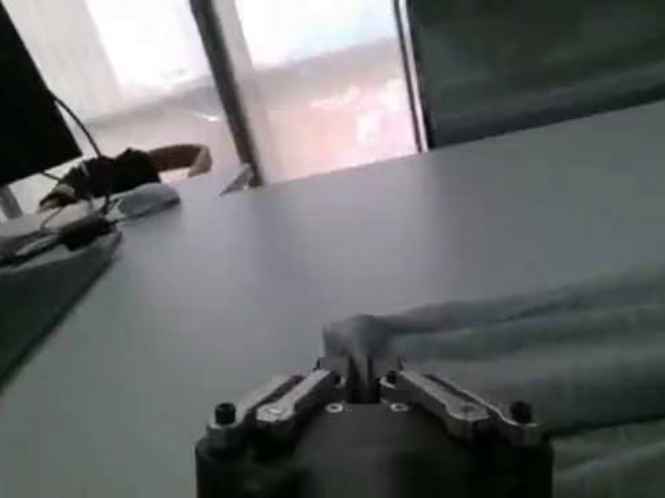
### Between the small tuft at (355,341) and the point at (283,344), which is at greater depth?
point at (283,344)

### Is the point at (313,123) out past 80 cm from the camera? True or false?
True

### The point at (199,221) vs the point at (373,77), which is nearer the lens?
point at (199,221)

